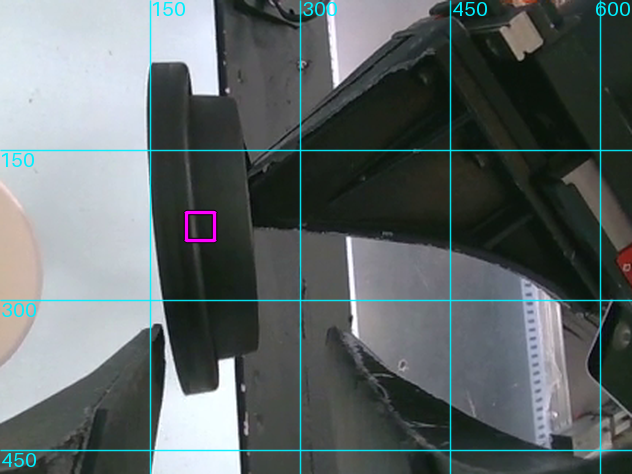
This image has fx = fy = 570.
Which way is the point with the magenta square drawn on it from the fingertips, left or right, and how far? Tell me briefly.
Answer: Estimate: 0.9 centimetres to the left.
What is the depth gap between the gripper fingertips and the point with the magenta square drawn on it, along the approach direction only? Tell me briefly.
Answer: The point with the magenta square drawn on it: 1.0 centimetres.
